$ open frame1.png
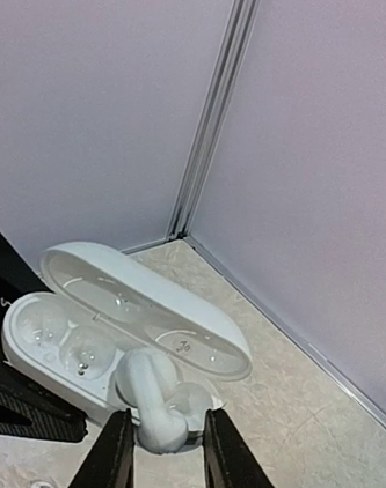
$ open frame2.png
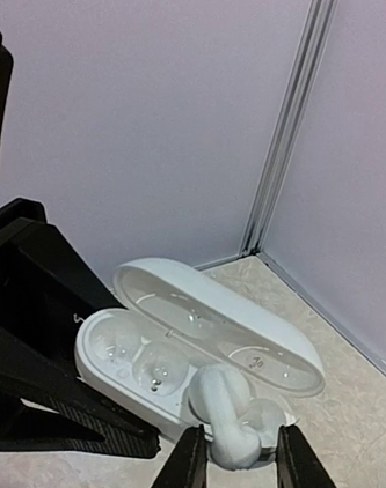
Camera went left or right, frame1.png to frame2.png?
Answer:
left
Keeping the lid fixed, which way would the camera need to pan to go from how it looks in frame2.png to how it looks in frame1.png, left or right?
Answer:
right
